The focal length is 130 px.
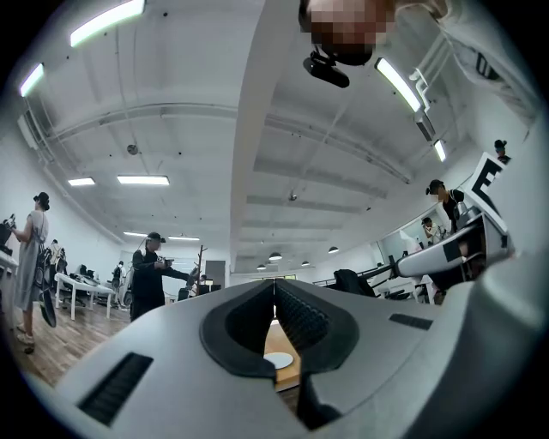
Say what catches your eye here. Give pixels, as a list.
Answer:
- plate (277, 361)

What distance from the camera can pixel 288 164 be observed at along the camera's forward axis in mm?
3086

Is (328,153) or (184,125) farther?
(328,153)

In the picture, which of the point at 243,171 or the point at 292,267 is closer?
the point at 243,171

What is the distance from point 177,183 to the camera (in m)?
3.110

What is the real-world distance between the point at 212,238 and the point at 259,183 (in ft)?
13.906

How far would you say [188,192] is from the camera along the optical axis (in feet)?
11.403

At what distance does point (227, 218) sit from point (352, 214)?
5946 mm

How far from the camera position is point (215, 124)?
6.672 feet

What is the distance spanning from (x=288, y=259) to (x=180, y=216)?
6.803 metres

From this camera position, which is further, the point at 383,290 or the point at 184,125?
the point at 184,125

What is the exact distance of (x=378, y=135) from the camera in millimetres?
2162

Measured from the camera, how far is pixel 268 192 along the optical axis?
13.211 feet

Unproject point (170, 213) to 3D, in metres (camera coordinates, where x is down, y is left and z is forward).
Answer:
(-0.176, 3.929, 4.134)

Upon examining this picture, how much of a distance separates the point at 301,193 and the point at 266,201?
47.28 inches

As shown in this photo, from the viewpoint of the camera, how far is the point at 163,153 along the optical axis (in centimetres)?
224.8

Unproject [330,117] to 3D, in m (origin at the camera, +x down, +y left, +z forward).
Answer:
(-1.835, -1.034, 1.918)

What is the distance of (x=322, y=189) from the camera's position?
13.622ft
